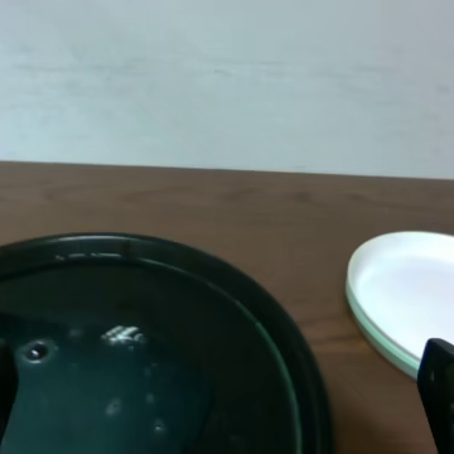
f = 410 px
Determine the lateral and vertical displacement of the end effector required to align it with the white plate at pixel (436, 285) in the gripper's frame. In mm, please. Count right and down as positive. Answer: (207, 135)
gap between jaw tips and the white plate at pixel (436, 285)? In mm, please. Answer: 351
